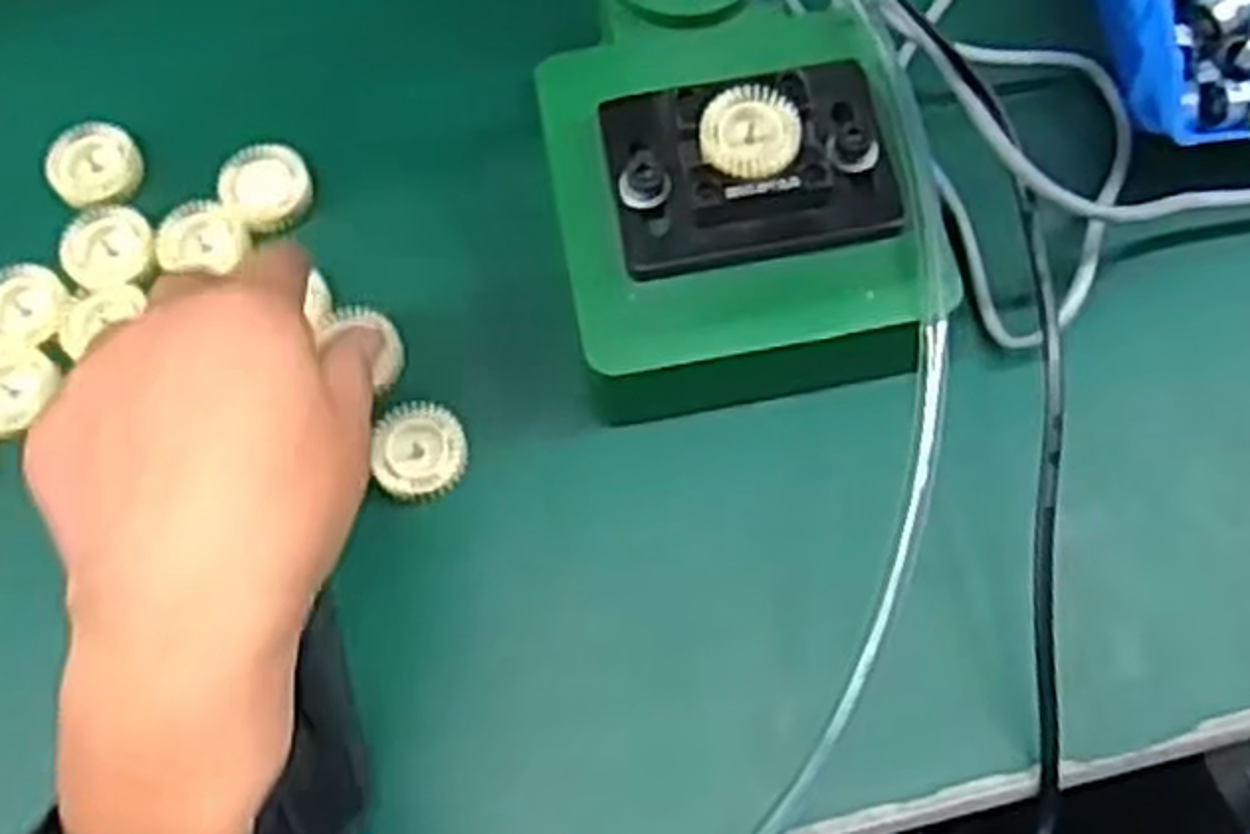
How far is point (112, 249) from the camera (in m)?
0.490
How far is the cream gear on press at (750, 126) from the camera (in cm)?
44.0
